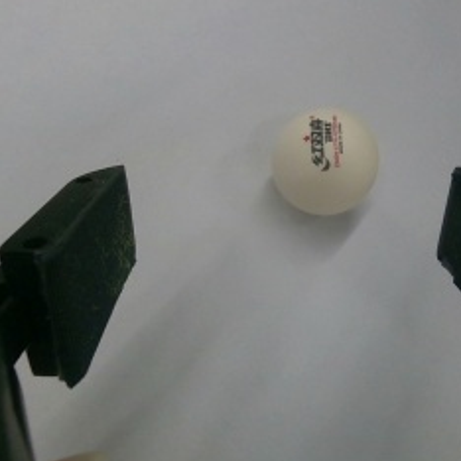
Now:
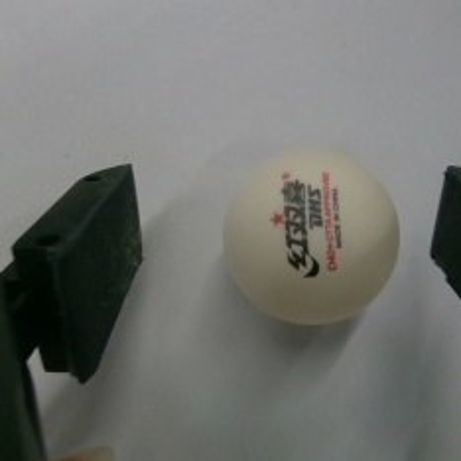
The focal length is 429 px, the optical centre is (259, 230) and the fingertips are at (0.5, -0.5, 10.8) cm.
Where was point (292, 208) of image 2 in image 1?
[315, 132]
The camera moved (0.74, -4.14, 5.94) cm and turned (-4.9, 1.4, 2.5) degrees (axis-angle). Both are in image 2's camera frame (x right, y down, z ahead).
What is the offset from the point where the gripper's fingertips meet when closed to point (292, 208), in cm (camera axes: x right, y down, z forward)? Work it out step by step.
Same point in image 1: (315, 132)
Lens distortion: small
Without the rotation = (315, 132) rotated by (4.9, -1.4, -2.5) degrees = (300, 91)
Shift in y = 91 - 208 = -117 px
Pixels from centre = 91 - 230 = -139 px
Depth = (focal length * move down - pixels from centre * move ahead) / shift = (429 * (-4.14) - (-139) * 5.94) / (-117) = (-1776.06 - (-825.66)) / (-117) = -950.4 / (-117) = 8.1 cm
Right of the camera = (x - centre x) * depth / focal length = (292 - 259) * 8.1 / 429 = 0.6 cm
Down from the camera = (y - centre y) * depth / focal length = (208 - 230) * 8.1 / 429 = -0.4 cm
From the fingertips = (right, down, depth) - fingertips = (0.6, -0.4, 8.1) - (0.5, -0.5, 10.8) = (0.1, 0.1, -2.7) cm
Would closing now pinch that exact spot? maybe
